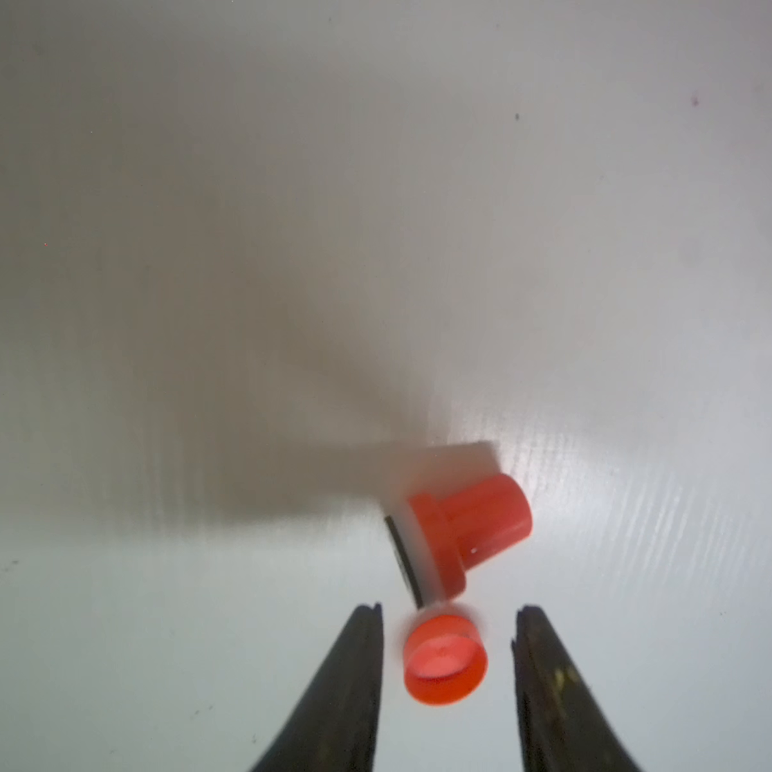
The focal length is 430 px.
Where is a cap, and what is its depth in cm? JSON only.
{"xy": [445, 655], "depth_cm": 13.5}
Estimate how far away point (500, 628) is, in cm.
14.2
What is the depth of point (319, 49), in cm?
8.8
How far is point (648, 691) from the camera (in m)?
0.164
